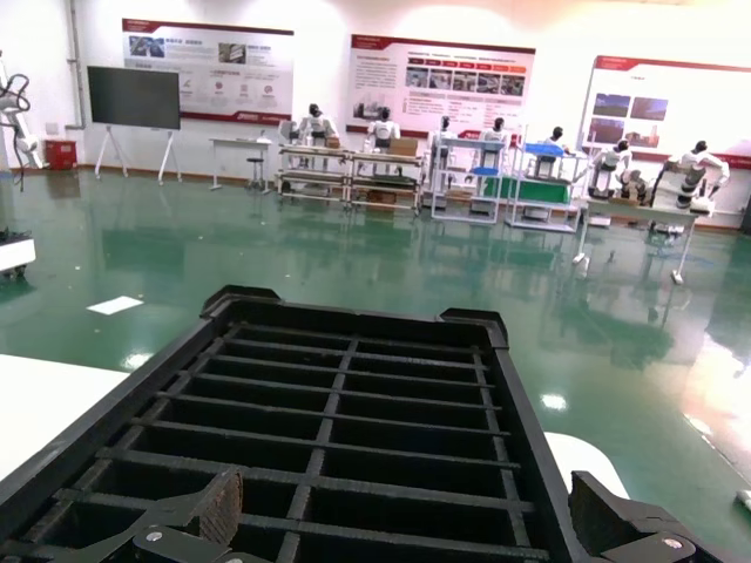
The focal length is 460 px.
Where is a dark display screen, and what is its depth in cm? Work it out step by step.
Position in the image: (135, 96)
Opposite edges: (89, 94), (178, 101)
Span in the image = √((178 − 89)² + (101 − 94)²) = 89 px
Physical span ≈ 137.3 cm
Distance from the camera = focal length × physical span ÷ span in the image = 460 × 137.3 ÷ 89 = 709.6 cm
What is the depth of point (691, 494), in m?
1.597
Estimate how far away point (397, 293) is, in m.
3.437
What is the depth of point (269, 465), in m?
0.351
